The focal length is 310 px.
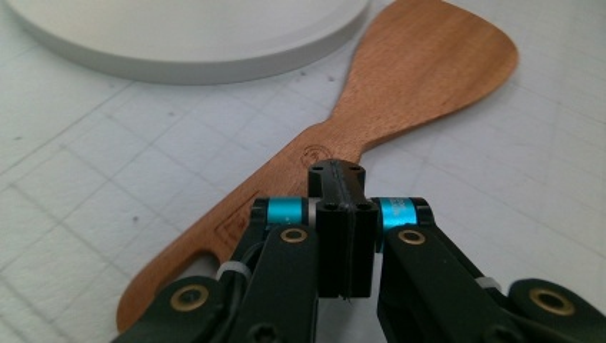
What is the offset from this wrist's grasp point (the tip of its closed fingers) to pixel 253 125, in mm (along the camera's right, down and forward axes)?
(-31, -27, 19)

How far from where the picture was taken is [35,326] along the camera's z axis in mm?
87

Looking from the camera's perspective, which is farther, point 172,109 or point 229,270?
point 172,109

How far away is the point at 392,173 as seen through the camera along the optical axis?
0.127m

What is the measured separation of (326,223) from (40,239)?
0.309ft

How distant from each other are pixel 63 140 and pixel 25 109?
2.4 cm

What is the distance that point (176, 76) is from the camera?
135mm

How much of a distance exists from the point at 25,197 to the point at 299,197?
0.097 metres

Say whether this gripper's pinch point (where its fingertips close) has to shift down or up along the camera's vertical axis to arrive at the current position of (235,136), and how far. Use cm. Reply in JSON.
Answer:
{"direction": "up", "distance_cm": 2.2}

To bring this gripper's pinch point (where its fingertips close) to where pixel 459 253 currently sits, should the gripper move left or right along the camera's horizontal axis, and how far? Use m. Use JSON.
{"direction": "right", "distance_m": 0.024}

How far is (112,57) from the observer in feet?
0.426

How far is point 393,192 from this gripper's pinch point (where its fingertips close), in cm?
2.7

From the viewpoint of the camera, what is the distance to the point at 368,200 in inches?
3.00

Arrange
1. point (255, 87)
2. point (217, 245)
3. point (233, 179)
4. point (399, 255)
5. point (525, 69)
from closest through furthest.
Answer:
point (399, 255) → point (217, 245) → point (233, 179) → point (255, 87) → point (525, 69)

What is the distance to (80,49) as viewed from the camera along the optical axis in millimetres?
131

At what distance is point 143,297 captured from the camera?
9.1 cm

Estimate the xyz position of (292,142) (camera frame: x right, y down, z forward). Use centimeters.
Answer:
(-0.4, -1.2, 12.3)

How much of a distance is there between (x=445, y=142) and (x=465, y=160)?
0.012 meters

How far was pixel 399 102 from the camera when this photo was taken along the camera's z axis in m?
0.143

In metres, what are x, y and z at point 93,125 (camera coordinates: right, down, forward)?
(-0.084, -0.019, 0.124)

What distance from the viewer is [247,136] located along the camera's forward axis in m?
0.129

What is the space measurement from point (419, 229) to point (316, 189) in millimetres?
31

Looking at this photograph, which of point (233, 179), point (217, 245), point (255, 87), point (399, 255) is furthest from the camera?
point (255, 87)

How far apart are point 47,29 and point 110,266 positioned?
0.109 meters

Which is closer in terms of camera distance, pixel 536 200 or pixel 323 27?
pixel 536 200

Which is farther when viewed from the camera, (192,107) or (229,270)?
(192,107)

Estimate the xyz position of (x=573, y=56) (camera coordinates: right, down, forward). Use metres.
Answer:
(0.163, -0.069, 0.186)
